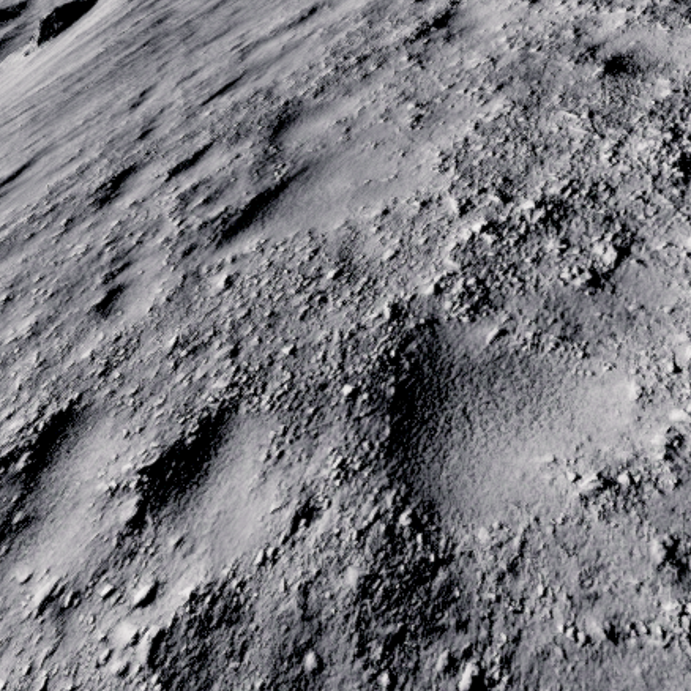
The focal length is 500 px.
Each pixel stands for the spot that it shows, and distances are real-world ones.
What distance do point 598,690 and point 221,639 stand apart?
46.8 inches

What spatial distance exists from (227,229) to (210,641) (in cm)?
302

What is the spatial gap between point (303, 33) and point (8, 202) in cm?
499

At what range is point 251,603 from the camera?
5.96ft

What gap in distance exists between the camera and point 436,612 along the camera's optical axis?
1596 mm

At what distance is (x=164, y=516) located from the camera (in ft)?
7.30

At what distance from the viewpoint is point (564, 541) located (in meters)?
1.62

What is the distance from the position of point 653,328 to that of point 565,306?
0.36 m

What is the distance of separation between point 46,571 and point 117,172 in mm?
5231

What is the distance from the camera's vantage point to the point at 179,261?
392cm

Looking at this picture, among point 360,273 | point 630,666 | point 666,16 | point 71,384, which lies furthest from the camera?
point 666,16

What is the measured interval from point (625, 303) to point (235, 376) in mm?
1906

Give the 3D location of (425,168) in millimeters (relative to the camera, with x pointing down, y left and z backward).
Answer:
(-1257, -560, -3606)

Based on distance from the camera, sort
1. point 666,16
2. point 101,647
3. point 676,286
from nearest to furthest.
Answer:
point 101,647, point 676,286, point 666,16

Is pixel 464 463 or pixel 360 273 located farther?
pixel 360 273

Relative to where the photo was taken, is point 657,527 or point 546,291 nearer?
point 657,527

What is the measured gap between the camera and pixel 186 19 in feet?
44.4

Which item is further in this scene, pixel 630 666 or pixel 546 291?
pixel 546 291

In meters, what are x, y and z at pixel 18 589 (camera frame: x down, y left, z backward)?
(1.09, 1.47, -2.22)

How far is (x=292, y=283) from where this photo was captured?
10.4 feet

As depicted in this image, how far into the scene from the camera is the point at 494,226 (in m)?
2.88

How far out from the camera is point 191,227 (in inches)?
168

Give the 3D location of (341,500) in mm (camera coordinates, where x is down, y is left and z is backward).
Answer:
(615, 18, -1990)
